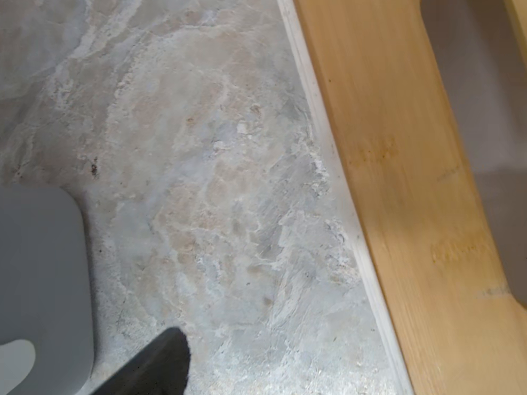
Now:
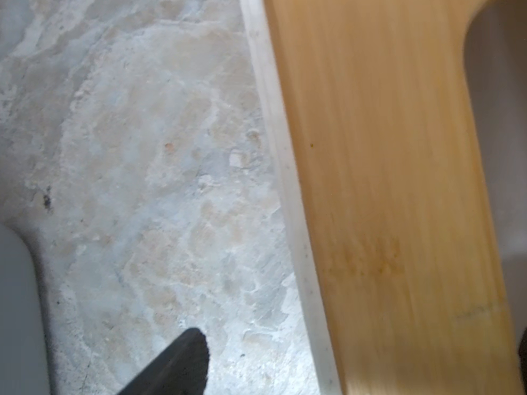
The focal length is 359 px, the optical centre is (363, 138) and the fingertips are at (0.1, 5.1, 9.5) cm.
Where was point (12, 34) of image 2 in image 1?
[70, 41]
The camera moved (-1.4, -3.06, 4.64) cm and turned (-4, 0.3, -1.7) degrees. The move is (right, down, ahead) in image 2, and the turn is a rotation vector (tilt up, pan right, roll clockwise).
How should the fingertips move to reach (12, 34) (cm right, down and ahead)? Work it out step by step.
In image 1: (70, 41)
Lens distortion: small
Corrected for the turn = (70, 41) rotated by (4, -0.3, 1.7) degrees = (64, 4)
Disparity in x = 64 - 12 = 52 px
Pixels from centre = 64 - 363 = -299 px
Depth = (focal length * move right - pixels from centre * move ahead) / disparity = (359 * (-1.4) - (-299) * 4.64) / 52 = (-502.6 - (-1387.36)) / 52 = 884.76 / 52 = 17.0 cm
Right of the camera ~ -16.6 cm
Down from the camera ~ -4.7 cm
From the fingertips = (right, down, depth) - fingertips = (-16.6, -4.7, 17.0) - (0.1, 5.1, 9.5) = (-16.7, -9.8, 7.5) cm
Would the fingertips close on that exact spot? no
